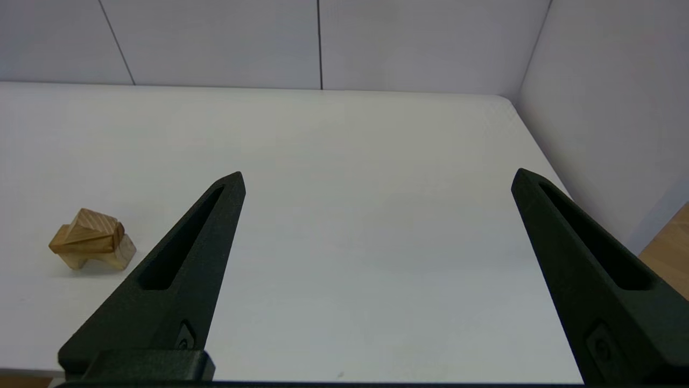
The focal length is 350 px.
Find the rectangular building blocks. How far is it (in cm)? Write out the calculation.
Location: (65, 243)
Opposite edges: (71, 222), (121, 270)
Apparent size = √((121 − 71)² + (270 − 222)²) = 69 px
True size ≈ 6.8 cm
Distance from the camera = focal length × true size / apparent size = 350 × 6.8 / 69 = 34.5 cm
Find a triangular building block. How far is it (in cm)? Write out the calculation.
Location: (92, 227)
Opposite edges: (86, 208), (92, 239)
Apparent size = √((92 − 86)² + (239 − 208)²) = 32 px
True size ≈ 3.4 cm
Distance from the camera = focal length × true size / apparent size = 350 × 3.4 / 32 = 37.2 cm
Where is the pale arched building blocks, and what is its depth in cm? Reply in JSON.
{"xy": [115, 258], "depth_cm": 36.1}
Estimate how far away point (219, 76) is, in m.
0.703
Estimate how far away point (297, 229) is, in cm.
42.1
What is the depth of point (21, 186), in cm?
48.9
